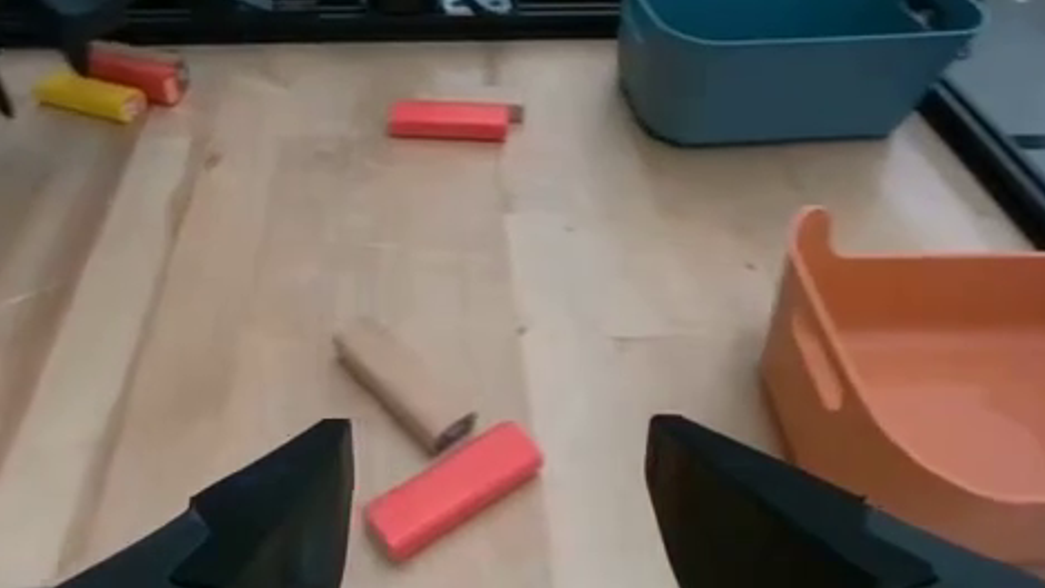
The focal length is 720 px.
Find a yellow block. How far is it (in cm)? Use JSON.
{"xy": [112, 101], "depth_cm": 47.4}
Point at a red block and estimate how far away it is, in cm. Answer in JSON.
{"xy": [415, 513], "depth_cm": 28.2}
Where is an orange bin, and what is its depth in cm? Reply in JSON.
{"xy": [954, 364], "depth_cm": 34.4}
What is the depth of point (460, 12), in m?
0.55
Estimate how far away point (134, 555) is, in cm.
6.4
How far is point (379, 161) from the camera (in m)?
0.46
